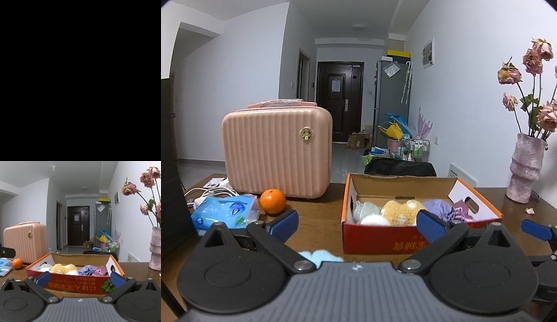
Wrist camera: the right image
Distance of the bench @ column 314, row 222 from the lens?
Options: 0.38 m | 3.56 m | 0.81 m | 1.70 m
0.38 m
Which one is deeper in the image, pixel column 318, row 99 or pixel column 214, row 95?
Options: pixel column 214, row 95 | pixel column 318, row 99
pixel column 318, row 99
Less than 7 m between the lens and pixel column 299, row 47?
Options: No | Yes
Yes
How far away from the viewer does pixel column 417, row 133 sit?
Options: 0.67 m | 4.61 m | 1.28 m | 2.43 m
2.43 m
